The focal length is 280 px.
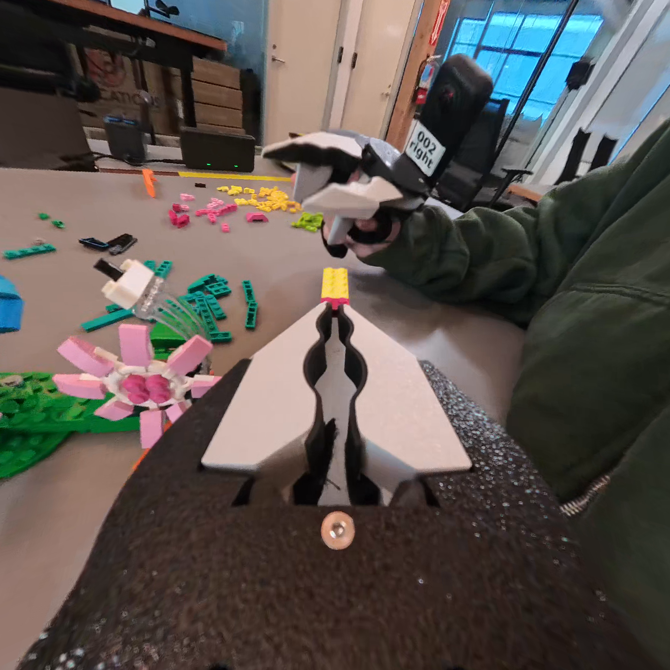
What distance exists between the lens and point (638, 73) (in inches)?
174.78

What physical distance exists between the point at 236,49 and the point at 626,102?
6.095 m

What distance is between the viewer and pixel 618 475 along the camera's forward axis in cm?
13.7

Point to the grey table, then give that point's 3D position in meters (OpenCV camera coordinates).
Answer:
(290, 253), at (-0.055, -0.101, 0.350)

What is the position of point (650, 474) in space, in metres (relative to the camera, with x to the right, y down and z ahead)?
(0.140, 0.062, 0.125)

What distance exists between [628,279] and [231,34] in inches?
171.42

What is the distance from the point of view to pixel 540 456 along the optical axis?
0.598ft

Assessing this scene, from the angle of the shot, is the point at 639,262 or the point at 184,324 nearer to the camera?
the point at 184,324

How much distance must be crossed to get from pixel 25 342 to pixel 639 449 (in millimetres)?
353

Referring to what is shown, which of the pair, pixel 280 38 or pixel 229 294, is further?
pixel 280 38

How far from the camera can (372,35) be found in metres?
3.721

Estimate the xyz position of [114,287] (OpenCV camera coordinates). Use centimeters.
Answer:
(-7.7, -1.7, 9.9)

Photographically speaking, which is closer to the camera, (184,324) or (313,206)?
(184,324)

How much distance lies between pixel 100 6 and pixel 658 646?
1.897 metres

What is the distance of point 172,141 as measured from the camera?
3.137 m

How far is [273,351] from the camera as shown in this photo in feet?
0.327

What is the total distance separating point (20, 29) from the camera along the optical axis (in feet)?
3.348

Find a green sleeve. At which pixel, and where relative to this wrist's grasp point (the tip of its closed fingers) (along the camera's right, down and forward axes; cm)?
(490, 253), offset (18.7, -8.3, 18.7)

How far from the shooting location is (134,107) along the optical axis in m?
2.913

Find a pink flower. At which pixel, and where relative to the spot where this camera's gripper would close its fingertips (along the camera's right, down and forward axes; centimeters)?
(145, 386), offset (-7.8, 3.6, -3.7)
